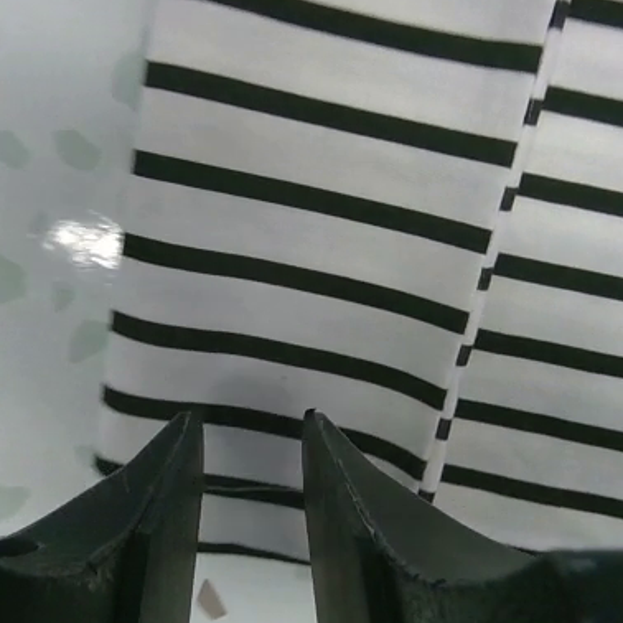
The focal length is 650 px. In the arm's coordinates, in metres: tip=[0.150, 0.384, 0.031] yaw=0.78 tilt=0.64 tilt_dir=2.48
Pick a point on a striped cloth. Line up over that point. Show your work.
Striped cloth: at (337, 94)
Where the gripper would land: (259, 401)
Offset right in the image ~ 0.017 m
Offset up in the image ~ 0.074 m
Image right, in the arm's axes = (cos(yaw), sin(yaw)) = (cos(0.78), sin(0.78)) = (0.711, 0.703)
Image up, in the arm's axes = (-sin(yaw), cos(yaw)) = (-0.703, 0.711)
Move = offset right * image right + offset up * image up = 0.017 * (0.711, 0.703) + 0.074 * (-0.703, 0.711) = (-0.040, 0.065) m
New position = tip + move = (0.150, 0.384) + (-0.040, 0.065) = (0.110, 0.449) m
Distance to move = sqrt((-0.040)**2 + 0.065**2) = 0.076 m
Lined up to begin with (within 0.02 m)? 0.076 >= 0.02, so no
